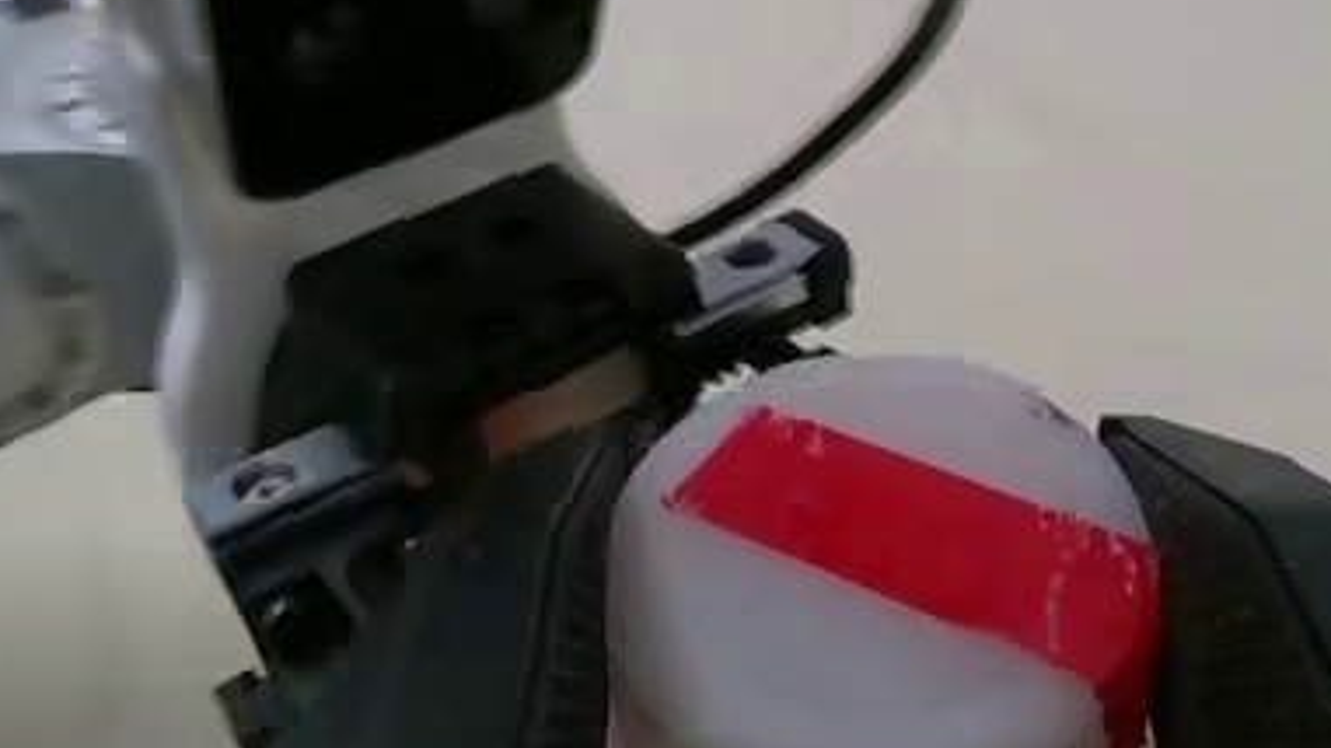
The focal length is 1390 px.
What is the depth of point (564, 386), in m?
0.140
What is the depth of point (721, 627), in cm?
8.3
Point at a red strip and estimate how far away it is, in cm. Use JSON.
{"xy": [1000, 564], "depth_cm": 8.4}
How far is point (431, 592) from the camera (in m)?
0.075
